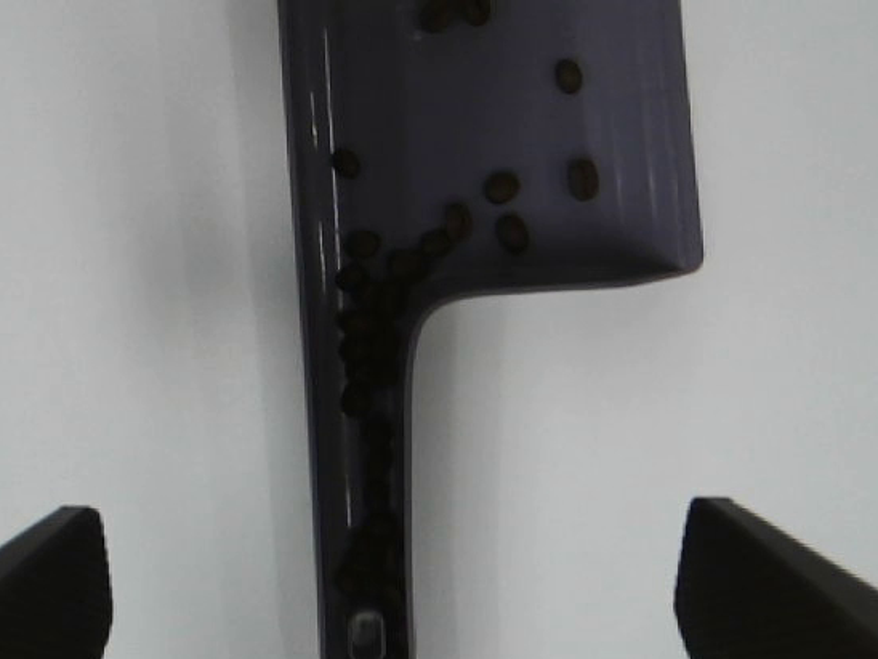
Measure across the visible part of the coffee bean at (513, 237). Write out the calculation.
Physical size: about 1.1 cm
Edge pixels: (506, 215), (518, 253)
Size in the image = sqrt((518 - 506)^2 + (253 - 215)^2) = 40 px
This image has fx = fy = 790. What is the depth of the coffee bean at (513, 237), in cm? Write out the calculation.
Depth = focal length * physical size / size in the image = 790 * 1.1 / 40 = 21.7 cm
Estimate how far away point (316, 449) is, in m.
0.238
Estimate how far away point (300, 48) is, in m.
0.203
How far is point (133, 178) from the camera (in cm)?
21.3
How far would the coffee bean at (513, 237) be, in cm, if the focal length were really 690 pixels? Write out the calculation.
Depth = focal length * physical size / size in the image = 690 * 1.1 / 40 = 19.0 cm
